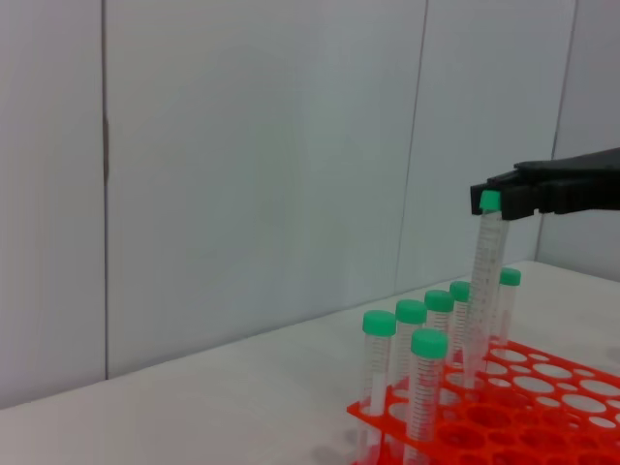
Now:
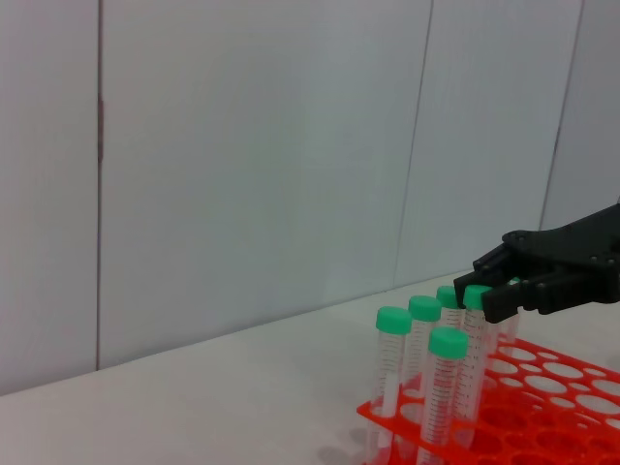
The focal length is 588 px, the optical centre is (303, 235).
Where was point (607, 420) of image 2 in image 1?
[590, 418]
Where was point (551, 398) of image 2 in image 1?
[537, 397]
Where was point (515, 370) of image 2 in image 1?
[505, 371]
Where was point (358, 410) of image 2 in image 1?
[348, 409]
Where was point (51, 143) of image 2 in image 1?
[58, 161]
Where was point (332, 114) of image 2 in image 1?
[329, 127]
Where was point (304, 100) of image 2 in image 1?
[301, 113]
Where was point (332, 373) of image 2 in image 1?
[331, 377]
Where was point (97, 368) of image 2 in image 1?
[105, 376]
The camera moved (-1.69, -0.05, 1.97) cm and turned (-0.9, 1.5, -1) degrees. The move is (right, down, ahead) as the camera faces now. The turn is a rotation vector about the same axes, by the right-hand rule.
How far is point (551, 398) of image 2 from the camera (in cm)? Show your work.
In image 1: (537, 397)
Lens distortion: small
Without the rotation = (537, 397) rotated by (0.9, -1.5, 1) degrees = (516, 389)
Parallax in x = 516 - 551 = -35 px
Pixels from centre = 516 - 303 = 213 px
Depth = (focal length × move right - pixels from centre × move ahead) / parallax = (588 × (-1.69) - 213 × 1.97) / (-35) = (-993.72 - 419.61) / (-35) = -1413.33 / (-35) = 40.4 cm
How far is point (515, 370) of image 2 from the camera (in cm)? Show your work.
In image 1: (505, 371)
Lens distortion: small
Without the rotation = (505, 371) rotated by (0.9, -1.5, 1) degrees = (485, 364)
Parallax in x = 485 - 515 = -30 px
Pixels from centre = 485 - 303 = 182 px
Depth = (focal length × move right - pixels from centre × move ahead) / parallax = (588 × (-1.69) - 182 × 1.97) / (-30) = (-993.72 - 358.54) / (-30) = -1352.26 / (-30) = 45.1 cm
